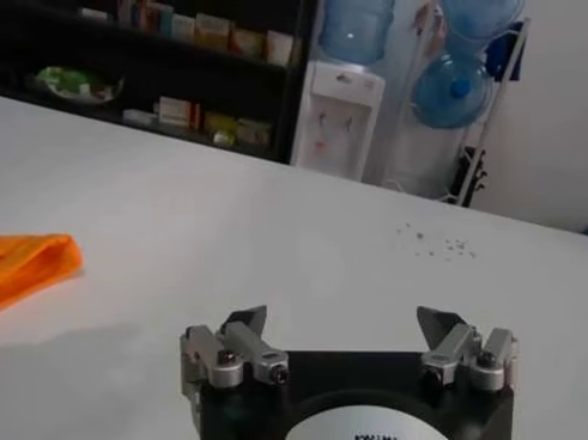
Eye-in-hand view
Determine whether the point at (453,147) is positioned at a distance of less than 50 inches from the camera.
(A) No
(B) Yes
(A)

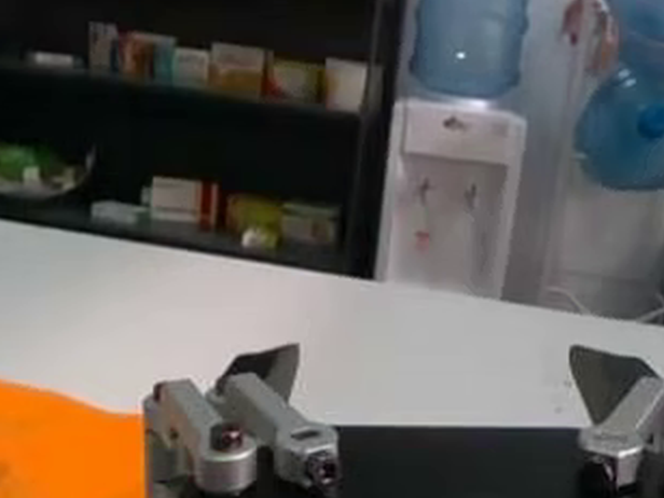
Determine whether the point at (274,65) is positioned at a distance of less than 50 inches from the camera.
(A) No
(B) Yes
(A)

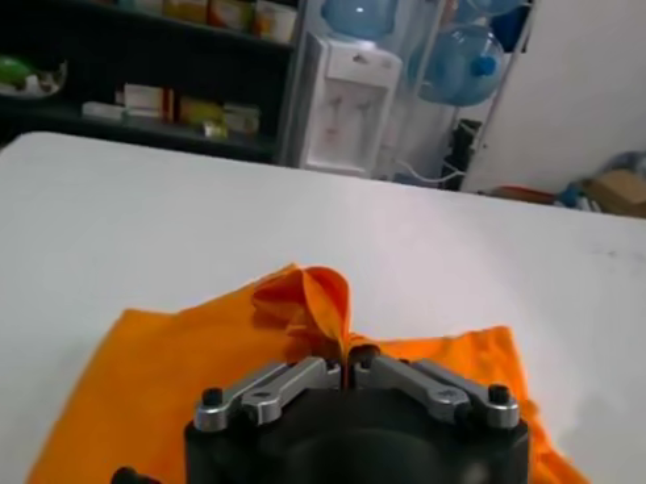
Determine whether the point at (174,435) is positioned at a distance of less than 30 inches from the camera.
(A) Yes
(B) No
(A)

